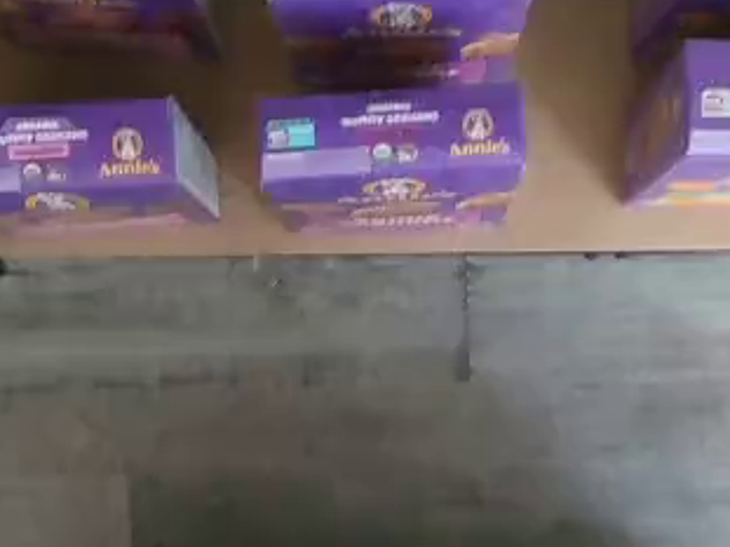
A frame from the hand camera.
the point at (653,435) camera depth	39.0 inches
larger camera distance the point at (688,71) or the point at (292,512)	The point at (292,512)
the point at (172,407) distance to camera	39.7 inches
range to the point at (355,496)	39.2 inches
Euclidean distance the point at (292,512) to the point at (688,71)	17.3 inches
the point at (125,308) camera depth	40.0 inches
